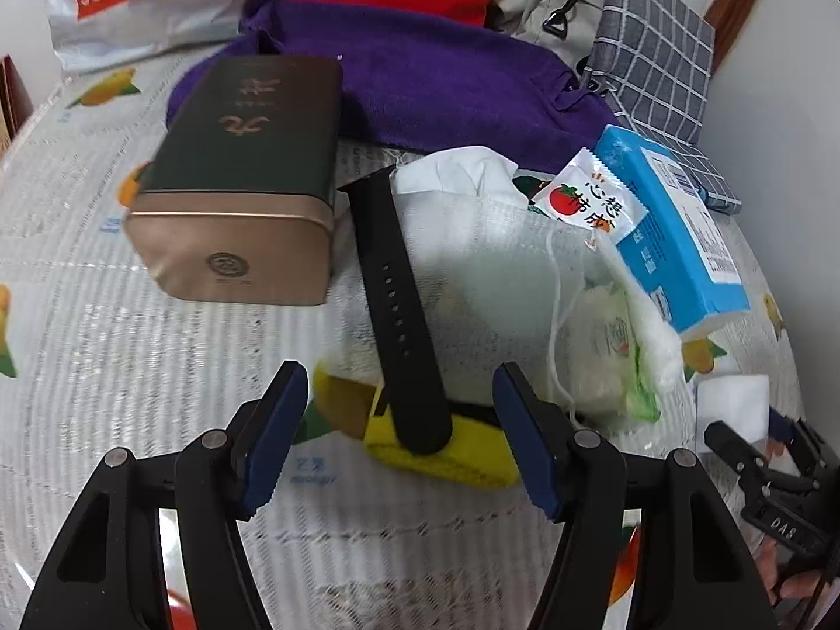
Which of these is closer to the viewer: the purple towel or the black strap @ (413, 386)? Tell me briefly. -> Closer: the black strap
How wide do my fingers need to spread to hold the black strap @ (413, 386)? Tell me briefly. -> Best guess: 0.8 inches.
